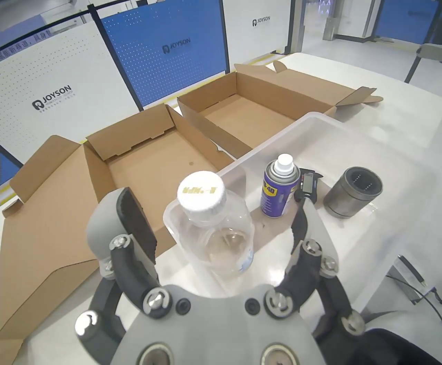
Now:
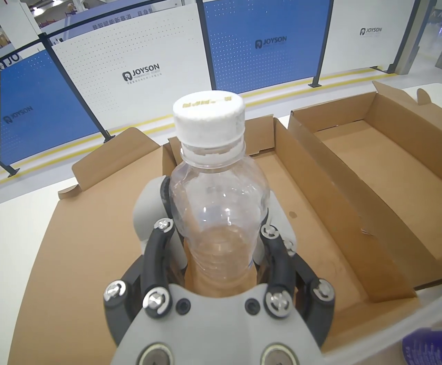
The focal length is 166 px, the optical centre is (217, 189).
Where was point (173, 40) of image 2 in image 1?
[79, 59]
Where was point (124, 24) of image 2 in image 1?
[22, 53]
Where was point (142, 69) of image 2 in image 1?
[53, 94]
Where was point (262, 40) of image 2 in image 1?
[168, 45]
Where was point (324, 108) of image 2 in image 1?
[201, 91]
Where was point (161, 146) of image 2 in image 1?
[81, 145]
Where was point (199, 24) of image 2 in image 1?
[102, 39]
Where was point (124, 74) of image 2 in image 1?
[34, 103]
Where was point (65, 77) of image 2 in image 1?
out of view
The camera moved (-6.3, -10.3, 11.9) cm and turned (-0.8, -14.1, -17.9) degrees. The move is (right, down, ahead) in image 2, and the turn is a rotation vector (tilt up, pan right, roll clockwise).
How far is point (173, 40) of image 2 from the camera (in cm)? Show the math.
In image 1: (79, 59)
Lens distortion: too large to triangulate
Depth ≈ 160.8 cm
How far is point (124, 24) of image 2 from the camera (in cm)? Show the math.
In image 1: (22, 53)
Lens distortion: too large to triangulate
Depth ≈ 141.7 cm
